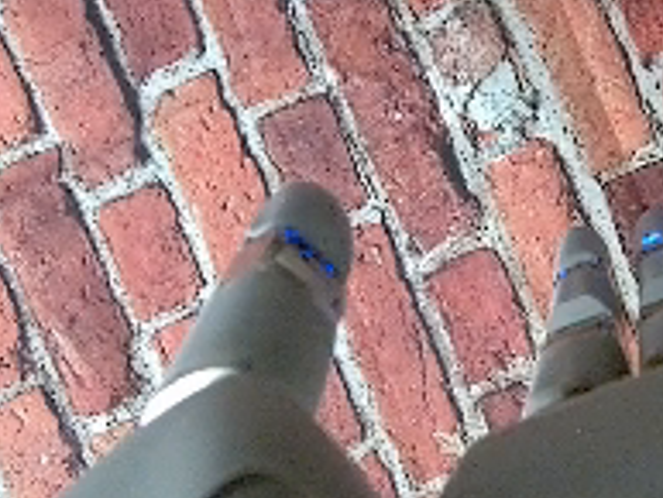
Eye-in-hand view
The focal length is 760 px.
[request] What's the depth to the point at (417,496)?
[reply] About 0.584 m from the camera.
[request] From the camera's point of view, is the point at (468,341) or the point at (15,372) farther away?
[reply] That's the point at (15,372).
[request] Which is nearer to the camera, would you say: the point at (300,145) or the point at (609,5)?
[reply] That would be the point at (609,5).
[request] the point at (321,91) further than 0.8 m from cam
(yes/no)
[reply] no
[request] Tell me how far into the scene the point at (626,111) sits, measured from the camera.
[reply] 0.501 m, roughly.
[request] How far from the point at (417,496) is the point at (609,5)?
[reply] I'd say 0.357 m.
